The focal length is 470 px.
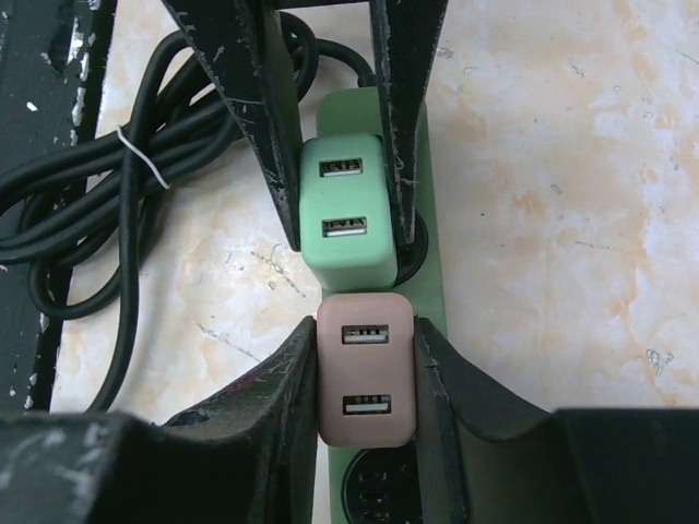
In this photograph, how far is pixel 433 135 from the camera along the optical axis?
0.220m

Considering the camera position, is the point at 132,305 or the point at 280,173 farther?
the point at 132,305

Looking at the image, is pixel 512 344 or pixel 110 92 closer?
pixel 512 344

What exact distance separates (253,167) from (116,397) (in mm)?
119

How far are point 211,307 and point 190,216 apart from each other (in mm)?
43

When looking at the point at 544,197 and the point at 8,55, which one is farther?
the point at 8,55

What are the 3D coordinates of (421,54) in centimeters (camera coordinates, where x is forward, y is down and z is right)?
(10.7, -4.8, 1.7)

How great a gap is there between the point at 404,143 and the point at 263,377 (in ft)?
0.225

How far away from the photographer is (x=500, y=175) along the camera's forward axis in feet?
0.704

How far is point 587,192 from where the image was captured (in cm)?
21.0

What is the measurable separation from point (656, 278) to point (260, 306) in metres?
0.179

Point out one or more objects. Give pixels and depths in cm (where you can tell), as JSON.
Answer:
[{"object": "green power strip", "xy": [350, 108], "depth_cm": 19.4}, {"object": "brown plug", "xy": [364, 338], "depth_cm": 12.3}, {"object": "black cord", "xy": [52, 218]}]

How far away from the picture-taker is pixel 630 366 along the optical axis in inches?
7.75

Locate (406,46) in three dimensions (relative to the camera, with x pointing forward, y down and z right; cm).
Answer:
(10.6, -4.9, 1.3)

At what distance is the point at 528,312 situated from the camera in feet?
0.670

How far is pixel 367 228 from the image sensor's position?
0.431ft

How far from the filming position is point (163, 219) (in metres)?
0.225

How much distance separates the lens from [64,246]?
0.676 feet
